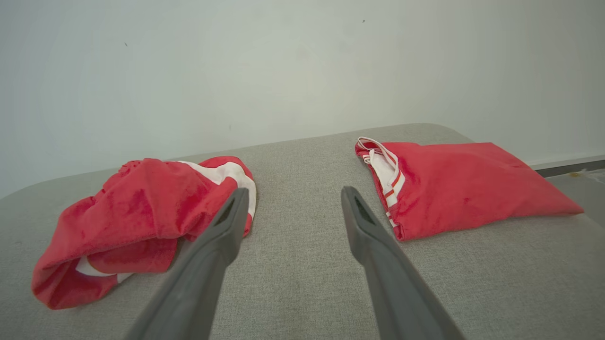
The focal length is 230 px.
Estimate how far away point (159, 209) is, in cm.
20.9
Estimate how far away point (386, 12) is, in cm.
52.5
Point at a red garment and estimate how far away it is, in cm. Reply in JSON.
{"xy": [156, 204], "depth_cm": 20.9}
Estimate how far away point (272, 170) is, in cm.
37.4
